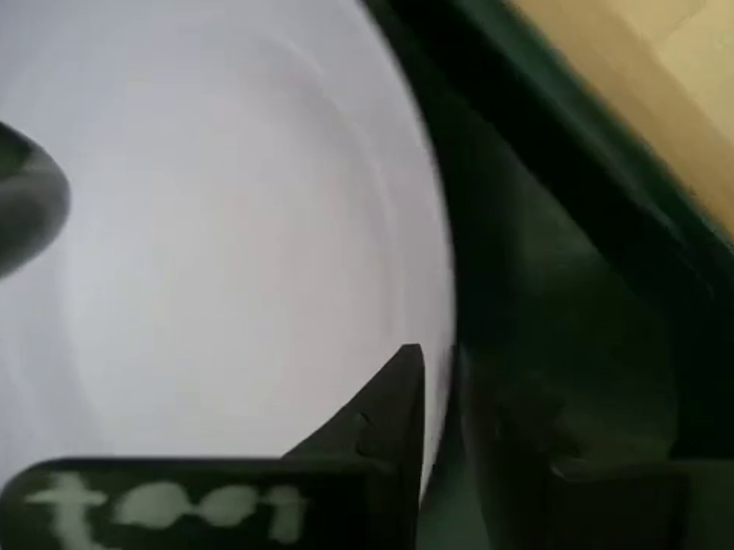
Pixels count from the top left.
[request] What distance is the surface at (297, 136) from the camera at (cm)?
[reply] The camera's distance to the surface at (297, 136) comes out to 16.1 cm.
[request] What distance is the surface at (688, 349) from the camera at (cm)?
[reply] The camera's distance to the surface at (688, 349) comes out to 10.9 cm.
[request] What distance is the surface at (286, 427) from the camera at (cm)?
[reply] The camera's distance to the surface at (286, 427) comes out to 16.7 cm.
